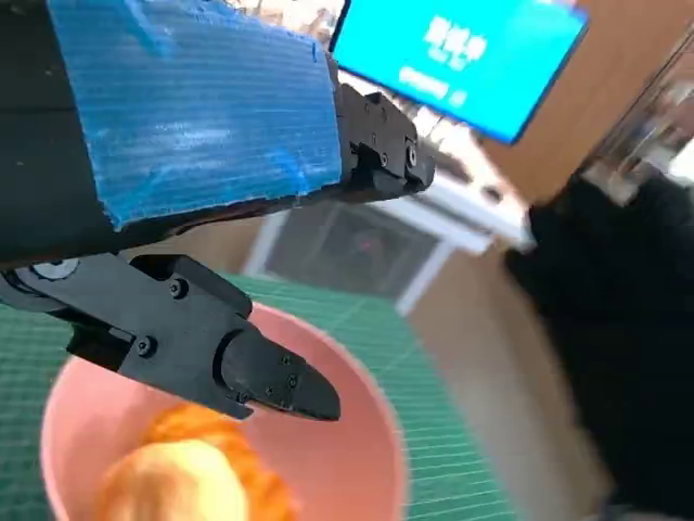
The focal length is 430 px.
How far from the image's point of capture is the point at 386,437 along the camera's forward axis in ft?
0.90

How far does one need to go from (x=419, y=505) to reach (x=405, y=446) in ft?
0.17

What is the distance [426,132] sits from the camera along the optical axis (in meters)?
1.15

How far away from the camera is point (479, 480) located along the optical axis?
39.1 cm

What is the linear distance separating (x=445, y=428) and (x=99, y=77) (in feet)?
1.44

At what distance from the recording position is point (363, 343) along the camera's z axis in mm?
482

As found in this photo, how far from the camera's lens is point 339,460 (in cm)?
28.2

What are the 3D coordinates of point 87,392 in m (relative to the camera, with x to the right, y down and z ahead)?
(-0.133, 0.067, 0.217)

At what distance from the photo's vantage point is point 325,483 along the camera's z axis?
274mm

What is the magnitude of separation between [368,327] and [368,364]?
0.06 m

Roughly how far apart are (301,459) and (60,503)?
0.15 metres

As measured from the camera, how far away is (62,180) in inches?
2.10

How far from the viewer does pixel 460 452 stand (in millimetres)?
409

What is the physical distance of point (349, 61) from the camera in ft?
3.33

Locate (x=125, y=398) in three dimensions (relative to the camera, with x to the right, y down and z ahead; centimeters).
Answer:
(-12.7, 7.8, 24.2)

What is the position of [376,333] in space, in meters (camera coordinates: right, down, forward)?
(0.037, 0.084, 0.506)
